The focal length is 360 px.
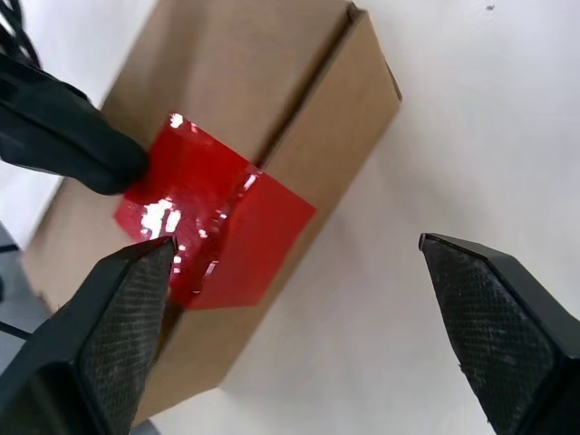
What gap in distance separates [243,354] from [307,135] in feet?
0.347

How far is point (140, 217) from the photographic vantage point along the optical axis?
12.3cm

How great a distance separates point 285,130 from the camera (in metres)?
0.107

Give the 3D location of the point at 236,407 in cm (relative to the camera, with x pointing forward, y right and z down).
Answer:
(15.9, -2.1, 8.6)

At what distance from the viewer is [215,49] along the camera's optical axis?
4.84 inches

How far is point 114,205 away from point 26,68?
0.054 metres

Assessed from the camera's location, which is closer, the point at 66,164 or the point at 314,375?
the point at 66,164

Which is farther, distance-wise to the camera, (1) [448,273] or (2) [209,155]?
(2) [209,155]

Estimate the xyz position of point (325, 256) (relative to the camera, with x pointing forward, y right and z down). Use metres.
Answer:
(0.153, 0.018, 0.018)

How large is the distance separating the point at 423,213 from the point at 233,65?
0.086m

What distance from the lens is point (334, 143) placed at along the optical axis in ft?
0.415

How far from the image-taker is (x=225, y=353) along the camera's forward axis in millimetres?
153

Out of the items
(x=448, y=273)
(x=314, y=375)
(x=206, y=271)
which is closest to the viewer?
(x=448, y=273)

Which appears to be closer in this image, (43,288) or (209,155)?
(209,155)

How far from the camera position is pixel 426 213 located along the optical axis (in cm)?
13.5

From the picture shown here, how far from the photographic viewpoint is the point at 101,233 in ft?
0.446

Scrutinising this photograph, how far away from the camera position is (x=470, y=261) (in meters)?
0.078

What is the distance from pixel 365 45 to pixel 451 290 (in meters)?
0.075

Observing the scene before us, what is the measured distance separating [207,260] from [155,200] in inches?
1.14

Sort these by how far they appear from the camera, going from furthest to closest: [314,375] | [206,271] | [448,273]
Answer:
1. [314,375]
2. [206,271]
3. [448,273]

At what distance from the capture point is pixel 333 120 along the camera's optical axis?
0.390 ft

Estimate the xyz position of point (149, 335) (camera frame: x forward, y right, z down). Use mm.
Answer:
(80, -30, 28)

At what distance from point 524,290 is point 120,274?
0.076 meters
